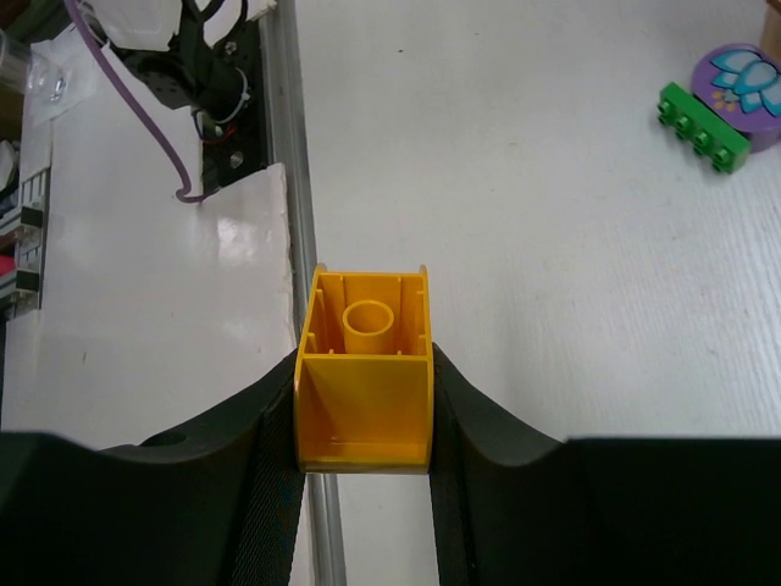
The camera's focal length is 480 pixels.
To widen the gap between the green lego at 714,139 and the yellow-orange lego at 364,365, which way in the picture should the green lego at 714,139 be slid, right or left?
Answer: right
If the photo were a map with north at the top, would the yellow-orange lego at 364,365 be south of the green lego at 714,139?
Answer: yes
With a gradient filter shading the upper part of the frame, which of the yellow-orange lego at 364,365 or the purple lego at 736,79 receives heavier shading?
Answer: the purple lego
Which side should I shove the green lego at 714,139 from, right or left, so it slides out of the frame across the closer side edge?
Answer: left
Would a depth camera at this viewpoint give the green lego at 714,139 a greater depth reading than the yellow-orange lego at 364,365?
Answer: yes
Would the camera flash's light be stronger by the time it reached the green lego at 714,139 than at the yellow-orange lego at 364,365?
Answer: no
